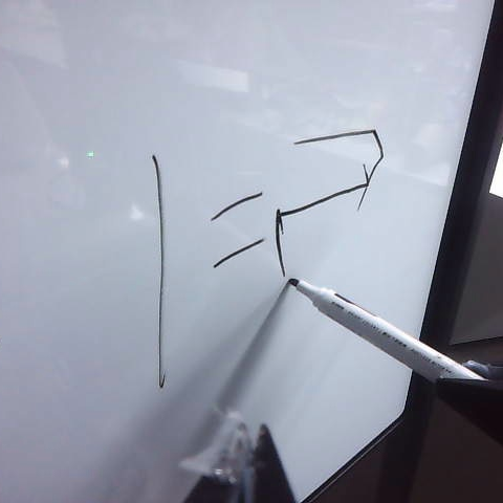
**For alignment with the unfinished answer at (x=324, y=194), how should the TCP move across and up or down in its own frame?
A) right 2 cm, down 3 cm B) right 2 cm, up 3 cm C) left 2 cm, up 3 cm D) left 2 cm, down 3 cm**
A) right 2 cm, down 3 cm

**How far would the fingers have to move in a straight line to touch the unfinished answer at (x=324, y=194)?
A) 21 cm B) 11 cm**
A) 21 cm

